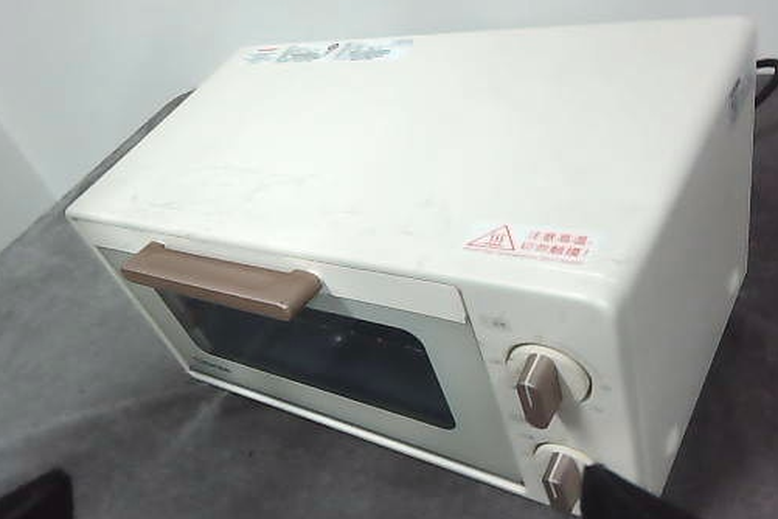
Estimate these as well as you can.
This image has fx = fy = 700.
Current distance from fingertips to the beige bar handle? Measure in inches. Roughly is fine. 10in
